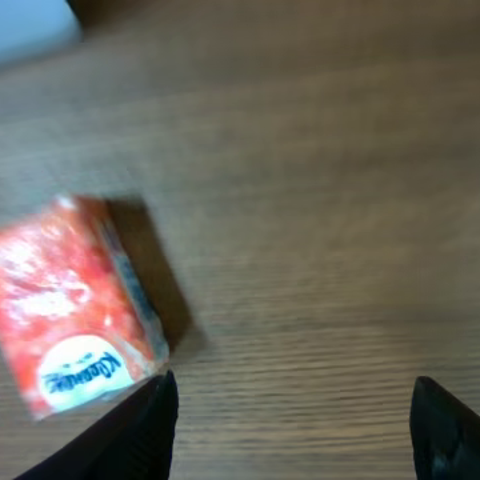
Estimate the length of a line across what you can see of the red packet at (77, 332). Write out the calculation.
Real span: about 7.1 cm
Edge pixels: (25, 219), (106, 394)
Span in pixels = sqrt((106 - 25)^2 + (394 - 219)^2) = 193 px
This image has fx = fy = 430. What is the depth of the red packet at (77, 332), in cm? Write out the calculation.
Depth = focal length * real span / span in pixels = 430 * 7.1 / 193 = 15.8 cm
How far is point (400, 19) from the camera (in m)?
0.163
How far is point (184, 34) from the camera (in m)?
0.175
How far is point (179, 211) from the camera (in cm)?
17.9
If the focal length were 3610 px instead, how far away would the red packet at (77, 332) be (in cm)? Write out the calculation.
Depth = focal length * real span / span in pixels = 3610 * 7.1 / 193 = 132.8 cm
